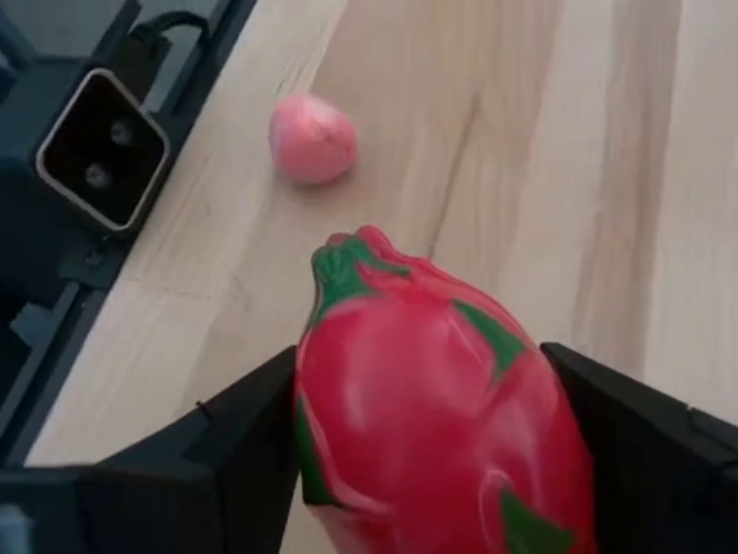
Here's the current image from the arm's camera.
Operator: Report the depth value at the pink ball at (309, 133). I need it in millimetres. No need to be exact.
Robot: 170 mm.
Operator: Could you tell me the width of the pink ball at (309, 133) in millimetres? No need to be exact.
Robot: 33 mm.
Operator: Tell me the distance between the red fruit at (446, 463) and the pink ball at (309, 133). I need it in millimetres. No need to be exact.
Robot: 132 mm.
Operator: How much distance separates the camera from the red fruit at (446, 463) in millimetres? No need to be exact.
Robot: 67 mm.
